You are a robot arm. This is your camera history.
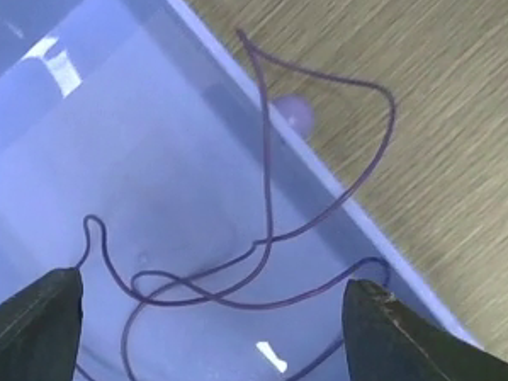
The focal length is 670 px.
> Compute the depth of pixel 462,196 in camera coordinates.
28 centimeters
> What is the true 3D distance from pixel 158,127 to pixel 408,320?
20 centimeters
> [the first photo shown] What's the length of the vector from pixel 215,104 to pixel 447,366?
21 centimeters
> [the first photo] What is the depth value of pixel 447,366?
9 centimeters
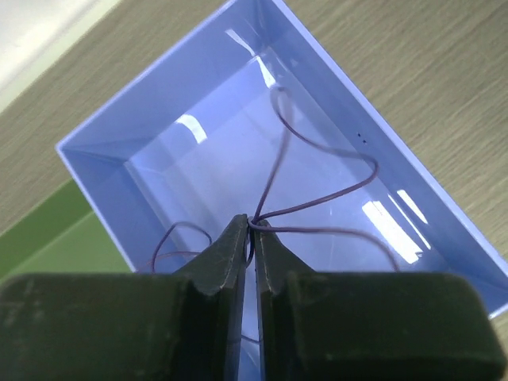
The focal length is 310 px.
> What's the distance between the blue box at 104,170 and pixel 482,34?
29 centimeters
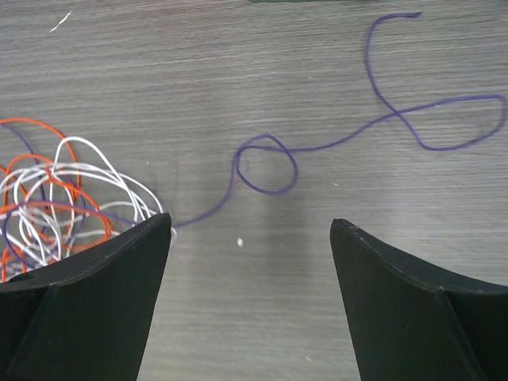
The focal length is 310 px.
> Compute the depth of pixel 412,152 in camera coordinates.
22 centimeters
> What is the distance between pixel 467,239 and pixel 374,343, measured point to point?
16 centimeters
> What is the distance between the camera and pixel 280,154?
23 centimeters
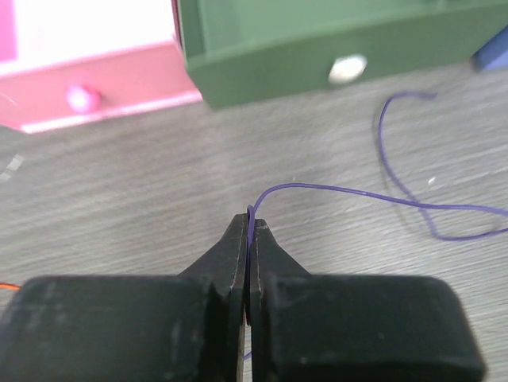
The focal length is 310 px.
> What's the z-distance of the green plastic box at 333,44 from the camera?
17 centimeters
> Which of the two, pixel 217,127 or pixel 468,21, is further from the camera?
pixel 217,127
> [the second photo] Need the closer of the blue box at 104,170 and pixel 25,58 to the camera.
the blue box at 104,170
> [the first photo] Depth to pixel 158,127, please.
30 centimeters
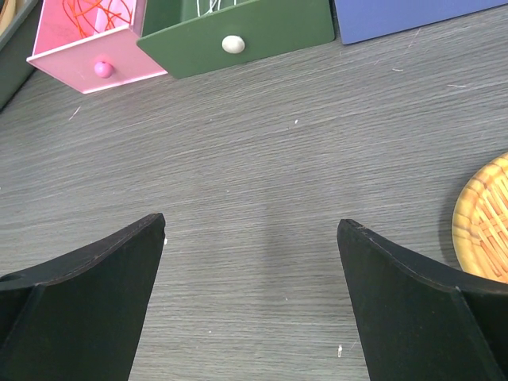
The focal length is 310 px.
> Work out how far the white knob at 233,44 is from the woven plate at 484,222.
25 centimeters
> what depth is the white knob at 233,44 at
29 centimeters
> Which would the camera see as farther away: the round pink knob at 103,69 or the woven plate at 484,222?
the round pink knob
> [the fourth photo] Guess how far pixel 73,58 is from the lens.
16 centimeters
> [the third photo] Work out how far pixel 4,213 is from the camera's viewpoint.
26 centimeters
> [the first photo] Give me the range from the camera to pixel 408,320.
11 centimeters
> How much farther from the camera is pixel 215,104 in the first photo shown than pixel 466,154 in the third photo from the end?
8 centimeters
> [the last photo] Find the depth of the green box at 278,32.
28 centimeters
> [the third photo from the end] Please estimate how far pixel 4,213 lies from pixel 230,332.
21 centimeters
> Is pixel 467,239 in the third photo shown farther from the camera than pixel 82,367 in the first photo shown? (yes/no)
no
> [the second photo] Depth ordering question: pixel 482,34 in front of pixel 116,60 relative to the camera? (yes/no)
yes
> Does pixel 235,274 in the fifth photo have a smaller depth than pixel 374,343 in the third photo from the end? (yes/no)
no
